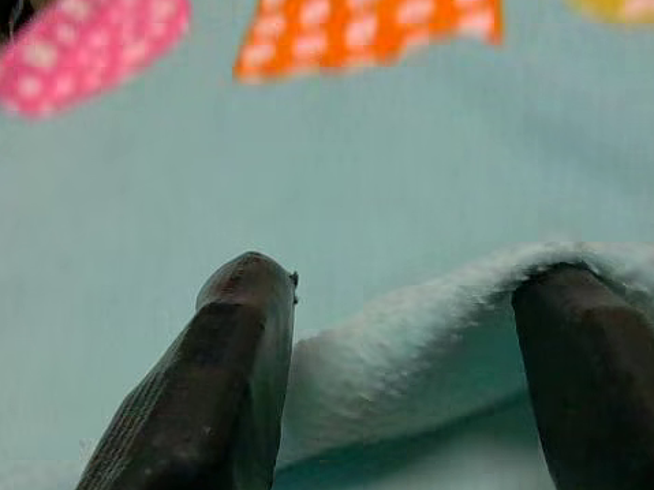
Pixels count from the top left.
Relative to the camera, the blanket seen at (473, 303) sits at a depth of 9cm.
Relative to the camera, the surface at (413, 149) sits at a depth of 19cm.
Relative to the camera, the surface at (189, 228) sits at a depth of 20cm.
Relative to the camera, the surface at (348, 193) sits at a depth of 19cm.
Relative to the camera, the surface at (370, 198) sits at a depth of 18cm.
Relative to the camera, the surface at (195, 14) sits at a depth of 33cm.
